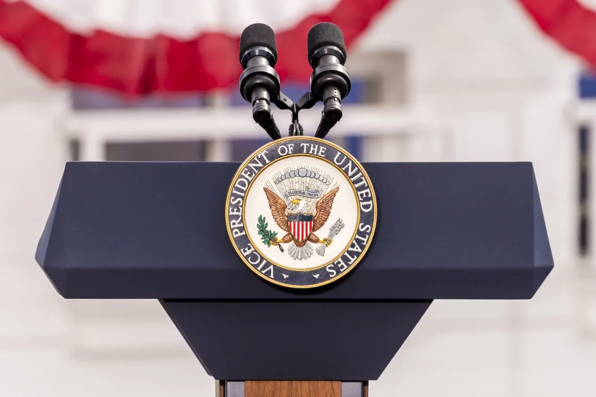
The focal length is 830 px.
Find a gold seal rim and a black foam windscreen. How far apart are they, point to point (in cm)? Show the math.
Gold seal rim: at (275, 161), depth ≈ 116.6 cm
Black foam windscreen: at (258, 39), depth ≈ 122.3 cm
Difference in the image plane ≈ 18.3 cm
Depth difference = 122.3 - 116.6 = 5.7 cm
Distance = √(difference in the image plane² + depth difference²) = √(18.3² + 5.7²) = 19.2 cm
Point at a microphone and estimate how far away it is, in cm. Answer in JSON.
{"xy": [260, 74], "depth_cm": 118.9}
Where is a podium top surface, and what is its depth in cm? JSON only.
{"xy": [204, 261], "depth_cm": 117.1}
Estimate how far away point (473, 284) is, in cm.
118.3
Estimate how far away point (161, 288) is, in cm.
117.6
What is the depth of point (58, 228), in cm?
117.5
